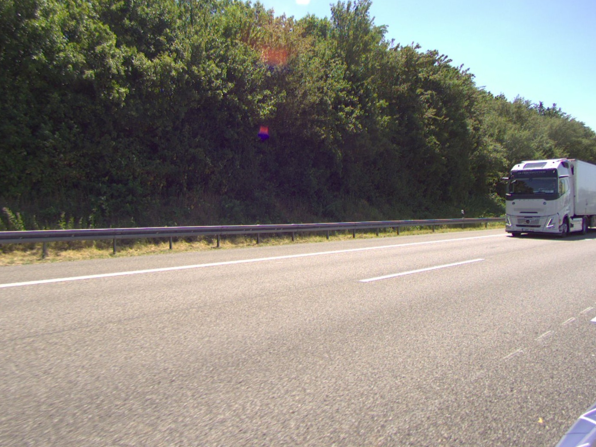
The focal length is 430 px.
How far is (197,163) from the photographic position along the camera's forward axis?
19.0 meters

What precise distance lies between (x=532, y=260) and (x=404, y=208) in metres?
19.5

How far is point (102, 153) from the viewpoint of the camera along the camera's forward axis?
16097mm

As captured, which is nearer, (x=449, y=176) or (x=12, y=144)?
(x=12, y=144)

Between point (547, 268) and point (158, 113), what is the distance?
47.9 ft

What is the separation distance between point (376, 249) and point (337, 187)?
15.3 metres

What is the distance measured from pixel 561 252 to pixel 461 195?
1038 inches

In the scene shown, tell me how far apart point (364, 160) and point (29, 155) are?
69.4ft

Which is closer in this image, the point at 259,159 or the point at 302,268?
the point at 302,268

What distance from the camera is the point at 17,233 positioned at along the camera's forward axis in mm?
10481

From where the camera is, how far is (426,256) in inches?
494

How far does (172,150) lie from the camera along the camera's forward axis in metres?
18.3

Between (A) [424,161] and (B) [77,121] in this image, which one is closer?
(B) [77,121]

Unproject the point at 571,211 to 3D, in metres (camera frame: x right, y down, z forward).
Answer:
(13.58, -0.60, 22.99)

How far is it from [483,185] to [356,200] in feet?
71.2

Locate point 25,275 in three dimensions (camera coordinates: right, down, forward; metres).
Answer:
(-5.55, 1.04, 8.20)

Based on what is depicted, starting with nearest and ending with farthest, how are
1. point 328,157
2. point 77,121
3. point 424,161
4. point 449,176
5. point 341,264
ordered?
point 341,264 → point 77,121 → point 328,157 → point 424,161 → point 449,176

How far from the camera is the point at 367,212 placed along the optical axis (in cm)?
2798

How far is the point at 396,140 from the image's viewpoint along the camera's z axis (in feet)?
108

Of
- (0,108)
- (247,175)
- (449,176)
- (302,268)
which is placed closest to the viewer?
(302,268)

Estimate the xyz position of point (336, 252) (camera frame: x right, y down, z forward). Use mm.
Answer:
(1149, 858, 13496)

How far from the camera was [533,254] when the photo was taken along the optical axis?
13832mm

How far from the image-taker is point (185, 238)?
1656cm
